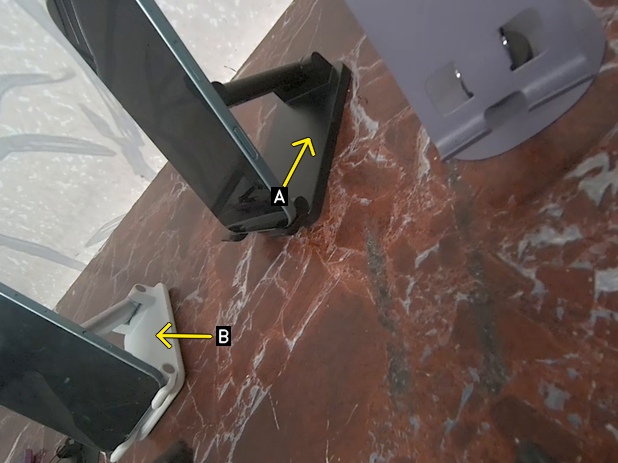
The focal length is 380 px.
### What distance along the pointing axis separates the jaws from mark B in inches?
7.1

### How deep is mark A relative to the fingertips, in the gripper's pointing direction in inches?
7.9

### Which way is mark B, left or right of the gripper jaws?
left

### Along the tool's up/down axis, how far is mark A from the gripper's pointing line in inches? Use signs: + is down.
-1.2

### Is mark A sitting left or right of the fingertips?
left

